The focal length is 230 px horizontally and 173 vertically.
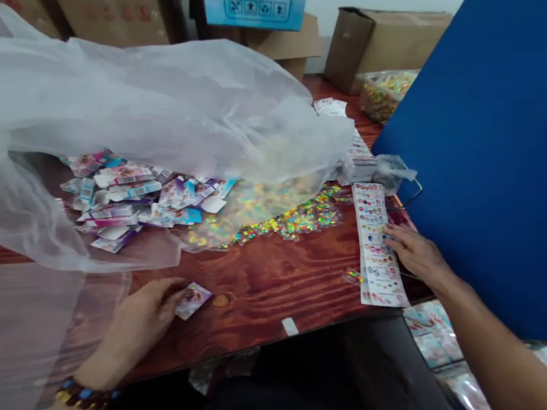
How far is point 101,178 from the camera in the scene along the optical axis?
40.1cm

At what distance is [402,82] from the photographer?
73.8 cm

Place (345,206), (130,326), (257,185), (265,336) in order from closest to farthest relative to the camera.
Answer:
(130,326)
(265,336)
(257,185)
(345,206)

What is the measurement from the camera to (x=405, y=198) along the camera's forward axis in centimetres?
52.4

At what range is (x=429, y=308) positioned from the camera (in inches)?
16.58

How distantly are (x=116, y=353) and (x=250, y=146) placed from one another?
1.346 ft

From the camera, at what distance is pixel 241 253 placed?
421 mm

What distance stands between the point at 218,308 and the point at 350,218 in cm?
34.5

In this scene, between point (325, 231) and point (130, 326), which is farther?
point (325, 231)

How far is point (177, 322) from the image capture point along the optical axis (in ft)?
1.07

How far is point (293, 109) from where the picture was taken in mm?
530

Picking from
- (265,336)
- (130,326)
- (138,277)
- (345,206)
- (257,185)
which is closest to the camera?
(130,326)

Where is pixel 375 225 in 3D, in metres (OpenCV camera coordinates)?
(0.210, 0.056, 0.475)

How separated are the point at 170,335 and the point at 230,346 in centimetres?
8.8

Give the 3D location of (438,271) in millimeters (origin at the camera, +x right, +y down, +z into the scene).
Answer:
(243, 131, 329)

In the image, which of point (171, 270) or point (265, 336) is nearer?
point (265, 336)

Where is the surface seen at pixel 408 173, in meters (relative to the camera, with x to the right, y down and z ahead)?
(0.284, -0.087, 0.500)

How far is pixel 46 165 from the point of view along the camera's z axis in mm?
481

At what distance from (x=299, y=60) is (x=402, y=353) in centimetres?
108.0

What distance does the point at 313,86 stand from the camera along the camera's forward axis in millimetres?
1126

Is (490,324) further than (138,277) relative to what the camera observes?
No

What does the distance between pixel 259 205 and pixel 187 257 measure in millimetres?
179

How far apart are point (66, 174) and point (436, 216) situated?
0.75m
